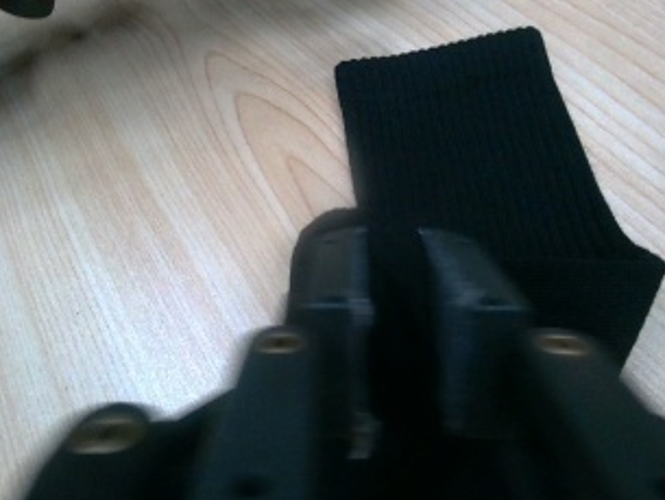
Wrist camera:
Could you estimate how far point <73, 269> is from the camera? Tell me briefly.
Answer: 160mm, roughly.
Point <539, 306> vs point <389, 92>: is the first one nearer the camera? Yes or no?
Answer: yes
From where the camera is, is point <269, 84> the more distant one compared to point <22, 352>? Yes or no?
Answer: yes
Tell me the distance between point <22, 352> and the flat sock near <474, 151>. Tell me briefly.
Answer: Roughly 156mm.
How far back from the lens is the flat sock near <474, 151>? Tell me briefly.
Answer: The depth is 154mm.
Checking: how far is point <77, 398> from my camera right now? Tell me briefly.
Answer: It's 140mm away.
